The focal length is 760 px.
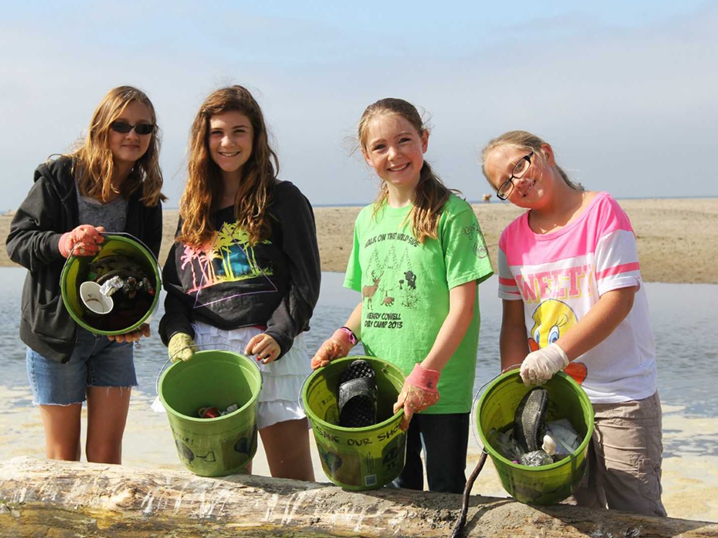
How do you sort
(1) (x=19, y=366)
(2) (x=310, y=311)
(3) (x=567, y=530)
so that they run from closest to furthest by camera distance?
1. (3) (x=567, y=530)
2. (2) (x=310, y=311)
3. (1) (x=19, y=366)

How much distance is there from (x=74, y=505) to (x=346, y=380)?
123 centimetres

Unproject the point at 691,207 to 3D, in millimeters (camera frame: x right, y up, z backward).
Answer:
(12714, 2361, -29206)

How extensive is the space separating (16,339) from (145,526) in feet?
24.2

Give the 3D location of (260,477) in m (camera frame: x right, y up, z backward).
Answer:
(-0.39, -0.83, -3.00)

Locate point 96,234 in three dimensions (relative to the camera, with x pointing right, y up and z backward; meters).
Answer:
(-1.05, 0.14, -3.00)

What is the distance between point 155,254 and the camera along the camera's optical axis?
11.2ft

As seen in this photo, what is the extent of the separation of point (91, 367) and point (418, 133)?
180 centimetres

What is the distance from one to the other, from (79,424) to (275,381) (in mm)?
1030

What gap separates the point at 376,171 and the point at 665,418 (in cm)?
406

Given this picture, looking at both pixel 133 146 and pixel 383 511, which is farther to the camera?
pixel 133 146

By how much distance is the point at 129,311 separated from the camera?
312 cm

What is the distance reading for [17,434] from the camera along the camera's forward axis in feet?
18.3

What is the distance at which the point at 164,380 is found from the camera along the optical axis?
2886mm

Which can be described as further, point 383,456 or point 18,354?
point 18,354

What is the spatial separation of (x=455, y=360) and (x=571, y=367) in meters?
0.42

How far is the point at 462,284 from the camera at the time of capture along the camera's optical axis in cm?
276

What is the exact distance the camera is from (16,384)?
281 inches

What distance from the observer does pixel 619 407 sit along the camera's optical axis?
8.78ft

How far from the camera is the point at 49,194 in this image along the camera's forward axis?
10.7 ft

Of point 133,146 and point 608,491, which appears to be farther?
point 133,146

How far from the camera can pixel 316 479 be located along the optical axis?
4.85 metres

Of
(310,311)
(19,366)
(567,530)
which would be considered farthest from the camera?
(19,366)
